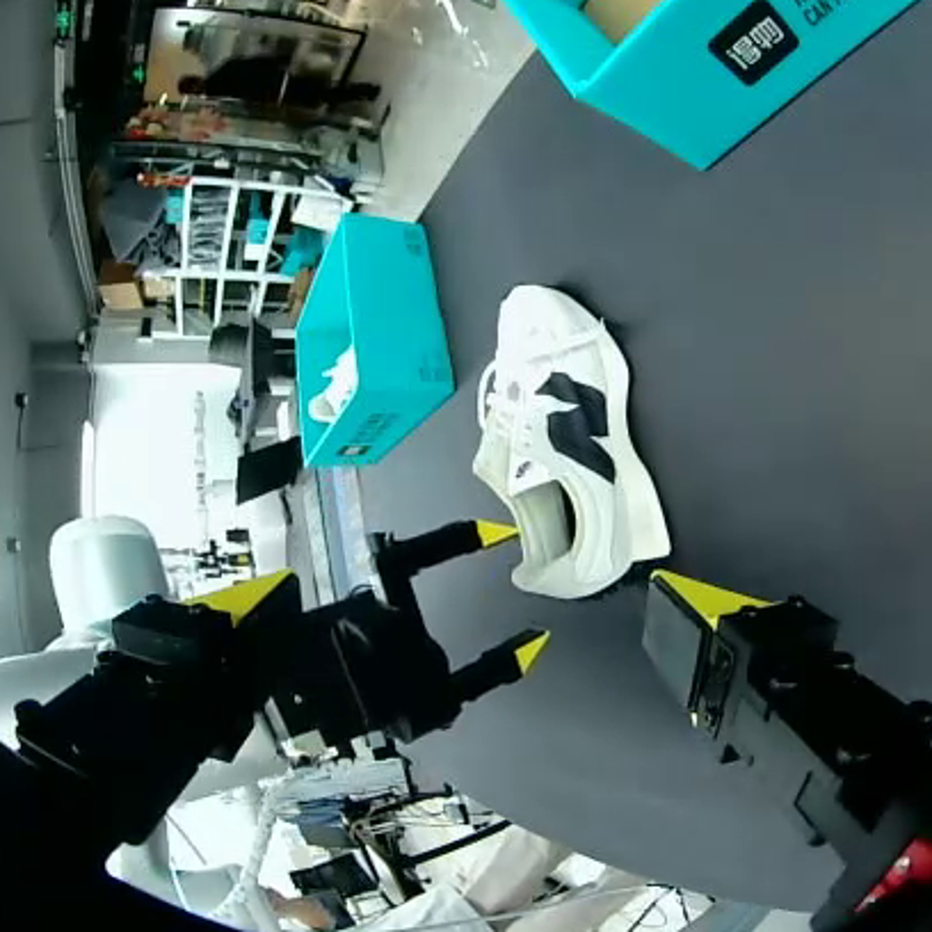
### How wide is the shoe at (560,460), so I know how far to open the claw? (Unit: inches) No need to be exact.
5 in

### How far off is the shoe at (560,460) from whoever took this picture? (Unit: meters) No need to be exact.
0.35 m

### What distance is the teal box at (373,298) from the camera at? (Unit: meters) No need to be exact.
0.64 m

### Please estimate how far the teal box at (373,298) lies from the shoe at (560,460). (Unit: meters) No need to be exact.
0.40 m

